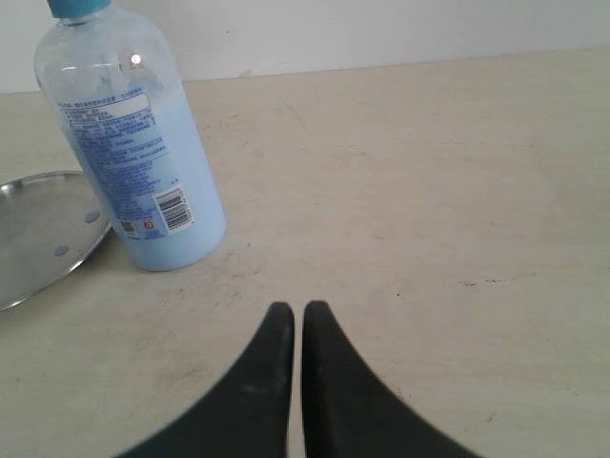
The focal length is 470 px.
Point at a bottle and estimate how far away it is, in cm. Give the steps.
Position in the image: (144, 162)
Opposite edges: (75, 152), (187, 101)
Size in the image = √((187 − 75)² + (152 − 101)²) = 123 px
Real size ≈ 8.4 cm
Distance = focal length × real size ÷ size in the image = 470 × 8.4 ÷ 123 = 32.1 cm
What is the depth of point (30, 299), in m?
0.385
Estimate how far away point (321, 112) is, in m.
0.567
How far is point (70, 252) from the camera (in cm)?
42.7
